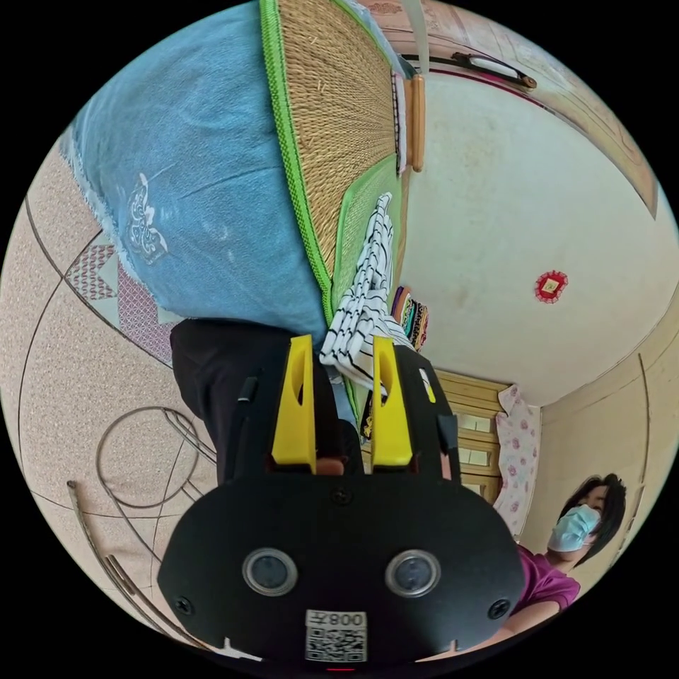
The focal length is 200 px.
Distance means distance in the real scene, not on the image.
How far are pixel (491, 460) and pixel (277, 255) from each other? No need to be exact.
146 in.
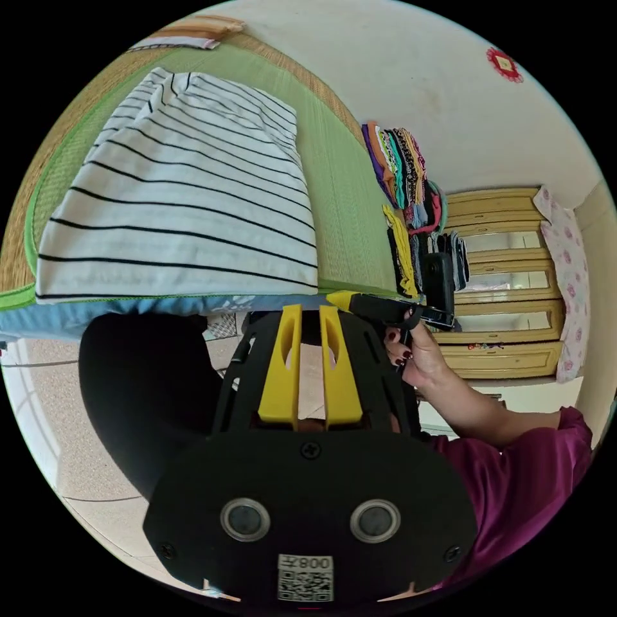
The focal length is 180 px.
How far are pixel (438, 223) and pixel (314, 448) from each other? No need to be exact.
92 in.
